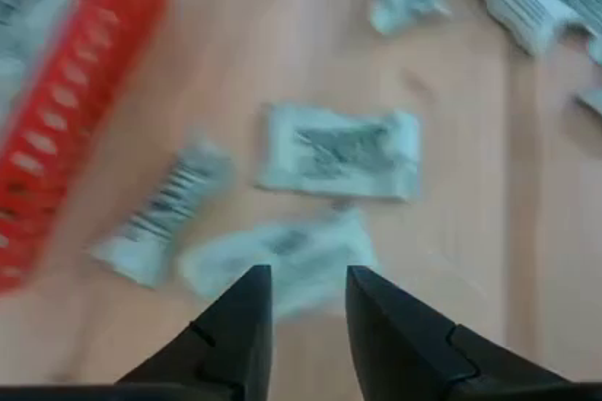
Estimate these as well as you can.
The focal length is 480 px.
The object referred to as the stray packet near (343, 155) is roughly 5.1 centimetres long.
The width across the stray packet near (343, 155) works out to 2.8 centimetres.
The stray packet near (343, 155) appears at a camera distance of 16.2 centimetres.
